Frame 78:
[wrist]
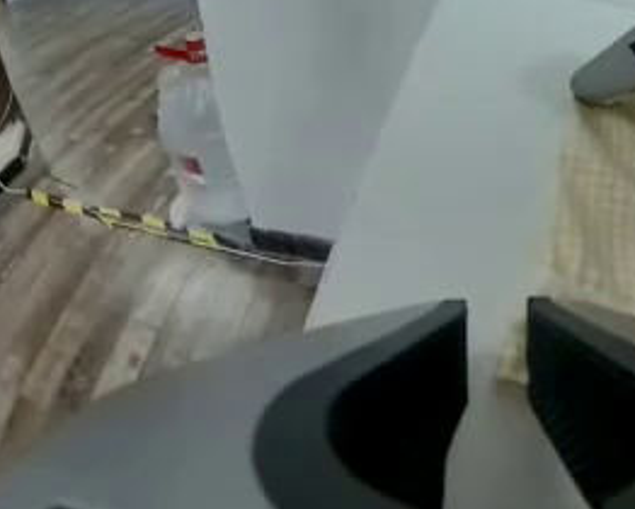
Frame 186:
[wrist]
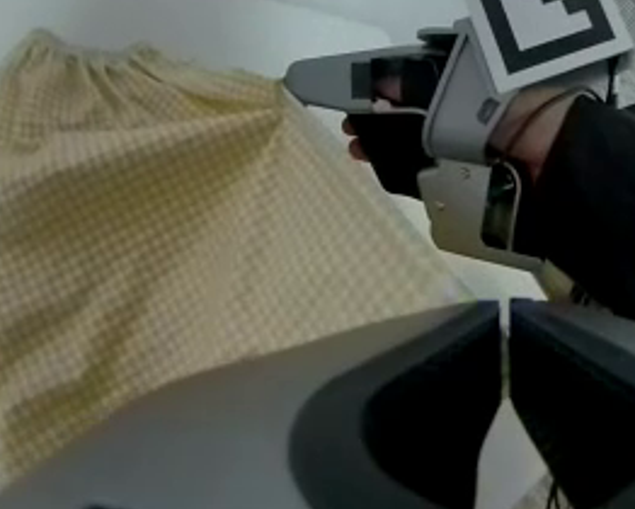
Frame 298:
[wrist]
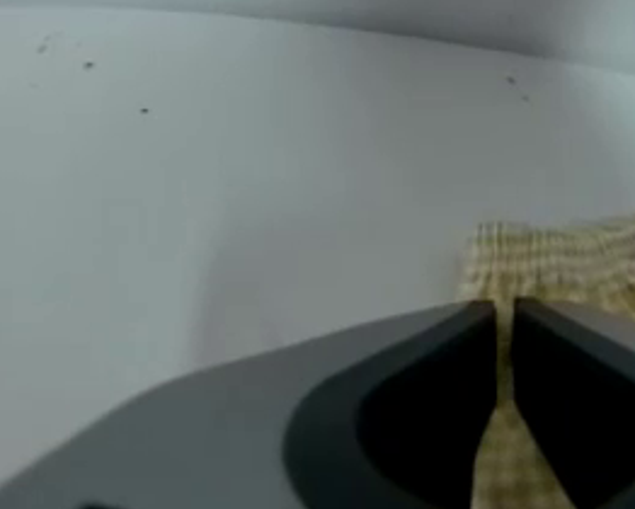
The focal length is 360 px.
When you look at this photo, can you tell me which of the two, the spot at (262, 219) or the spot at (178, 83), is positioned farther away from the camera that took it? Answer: the spot at (178, 83)
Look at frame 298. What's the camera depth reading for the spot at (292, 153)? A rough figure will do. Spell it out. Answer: twenty centimetres
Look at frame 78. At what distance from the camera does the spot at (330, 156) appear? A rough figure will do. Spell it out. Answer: seventy-three centimetres
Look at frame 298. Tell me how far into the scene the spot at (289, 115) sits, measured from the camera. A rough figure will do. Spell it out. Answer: twenty-two centimetres
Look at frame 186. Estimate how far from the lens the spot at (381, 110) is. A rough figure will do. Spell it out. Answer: eighteen centimetres
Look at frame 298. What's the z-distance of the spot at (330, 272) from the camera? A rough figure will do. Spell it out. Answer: seventeen centimetres
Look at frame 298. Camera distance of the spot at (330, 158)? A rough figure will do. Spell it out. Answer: twenty centimetres
